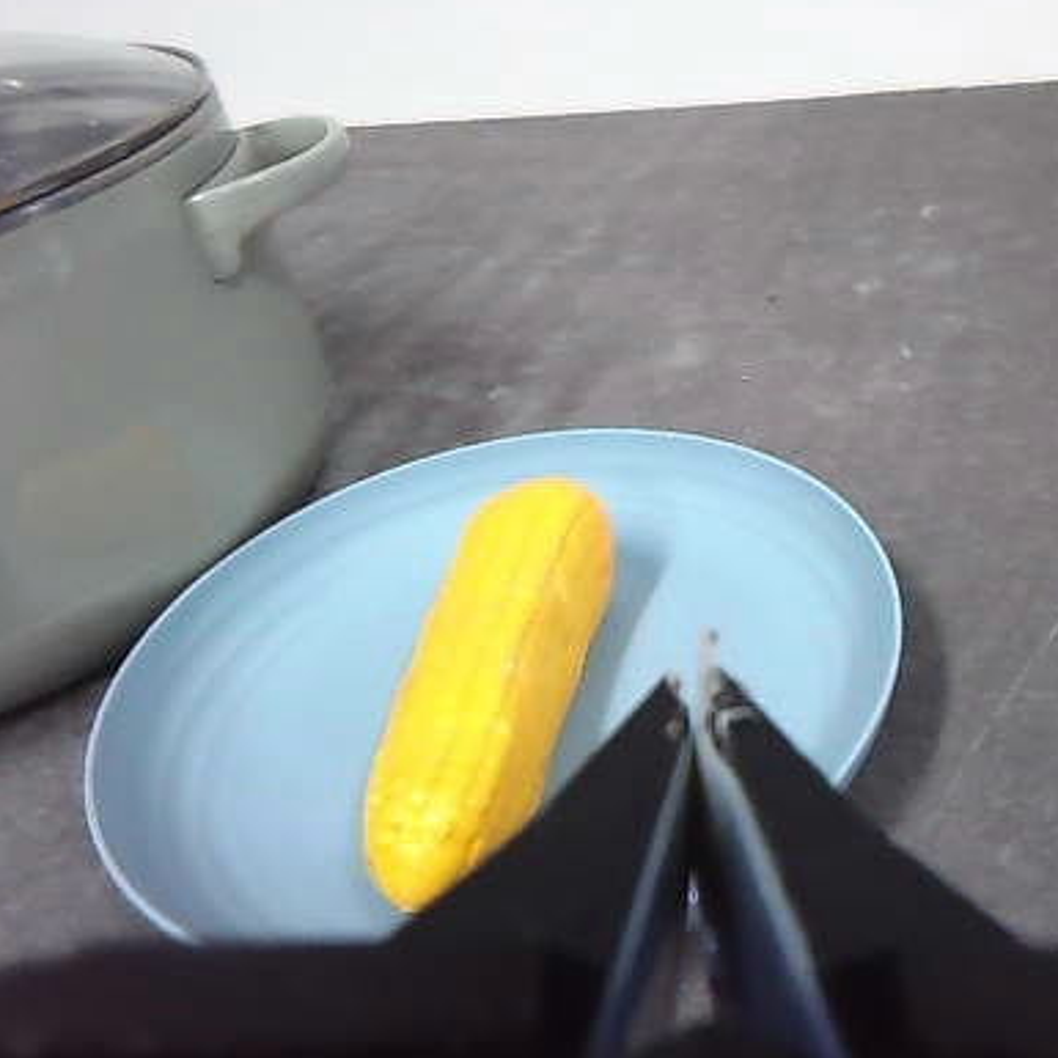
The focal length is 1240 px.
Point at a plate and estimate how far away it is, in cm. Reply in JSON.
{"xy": [240, 748], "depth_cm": 32.2}
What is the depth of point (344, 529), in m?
0.383
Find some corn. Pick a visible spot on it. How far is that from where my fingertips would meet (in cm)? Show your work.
Where the fingertips would meet: at (696, 704), depth ~ 13.4 cm
Corn: at (490, 685), depth ~ 28.2 cm
Forward = object depth - fingertip depth = 28.2 - 13.4 = 14.8 cm
Right of the fingertips ~ -4.7 cm
Down from the fingertips ~ 2.4 cm
Straight-line distance = sqrt(forward**2 + right**2 + down**2) = sqrt(14.8**2 + (-4.7)**2 + 2.4**2) = 15.7 cm
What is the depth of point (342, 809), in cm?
30.0
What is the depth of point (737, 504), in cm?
37.5
